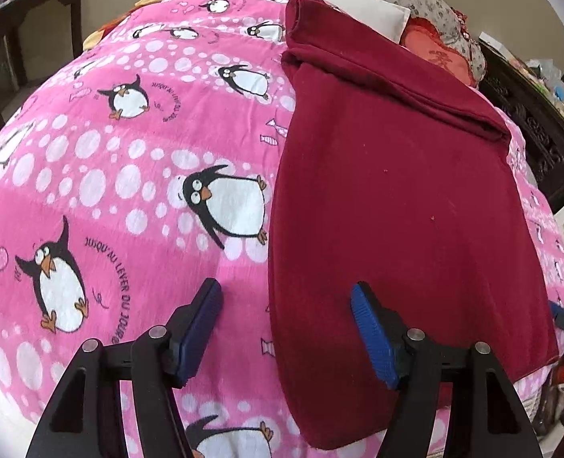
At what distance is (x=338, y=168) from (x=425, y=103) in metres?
0.215

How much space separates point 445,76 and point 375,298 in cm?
38.2

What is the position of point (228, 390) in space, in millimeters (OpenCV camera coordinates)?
(-25, 74, 94)

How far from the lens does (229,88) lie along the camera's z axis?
18.4cm

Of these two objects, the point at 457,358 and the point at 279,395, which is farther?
the point at 279,395

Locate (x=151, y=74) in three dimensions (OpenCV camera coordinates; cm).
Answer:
(-11.3, -13.3, 16.1)

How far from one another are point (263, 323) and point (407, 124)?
0.244 meters

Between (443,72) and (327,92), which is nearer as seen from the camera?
(327,92)

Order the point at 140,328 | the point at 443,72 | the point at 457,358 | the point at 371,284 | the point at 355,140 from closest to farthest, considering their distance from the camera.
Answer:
1. the point at 457,358
2. the point at 140,328
3. the point at 371,284
4. the point at 355,140
5. the point at 443,72

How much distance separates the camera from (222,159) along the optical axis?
151 millimetres

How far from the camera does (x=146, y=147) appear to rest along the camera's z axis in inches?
5.27

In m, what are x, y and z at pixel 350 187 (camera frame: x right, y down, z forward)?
(0.047, -0.029, 0.163)

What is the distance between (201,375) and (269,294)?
5.3cm

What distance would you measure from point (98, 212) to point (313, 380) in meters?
0.142

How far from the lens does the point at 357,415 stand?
0.097 m

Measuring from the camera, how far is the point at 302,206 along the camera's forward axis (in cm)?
14.6

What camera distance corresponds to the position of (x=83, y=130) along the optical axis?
0.390 ft

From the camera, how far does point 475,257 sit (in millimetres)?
160

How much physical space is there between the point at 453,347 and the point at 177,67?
27.0 centimetres

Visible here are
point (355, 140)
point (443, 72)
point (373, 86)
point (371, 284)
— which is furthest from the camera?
point (443, 72)

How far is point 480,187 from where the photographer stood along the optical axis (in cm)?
21.1

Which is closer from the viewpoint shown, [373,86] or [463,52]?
[373,86]

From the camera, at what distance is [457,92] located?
260mm
